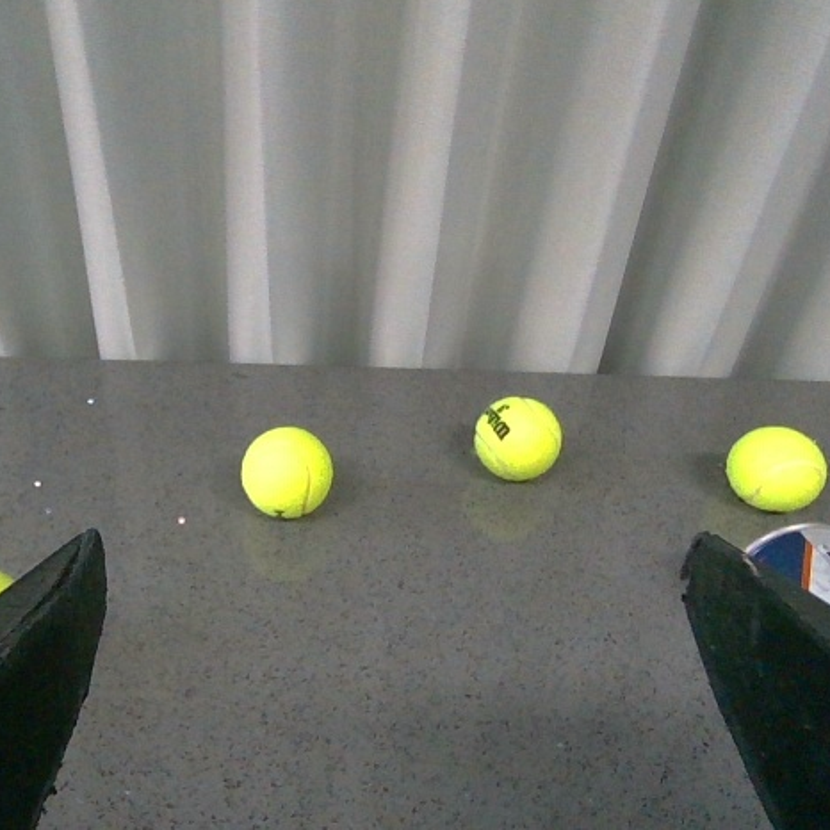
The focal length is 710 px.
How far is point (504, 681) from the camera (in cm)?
41.4
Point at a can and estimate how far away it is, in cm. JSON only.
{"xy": [814, 554], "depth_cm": 46.4}
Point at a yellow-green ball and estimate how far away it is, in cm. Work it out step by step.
Pixel: (775, 465)
Edge pixels: (777, 426), (777, 512)
Size in the image = 512 - 426 = 86 px
Actual size: about 6.7 cm
Distance = focal length * actual size / size in the image = 710 * 6.7 / 86 = 55.3 cm
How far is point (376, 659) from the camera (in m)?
0.42
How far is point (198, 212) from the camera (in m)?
0.67
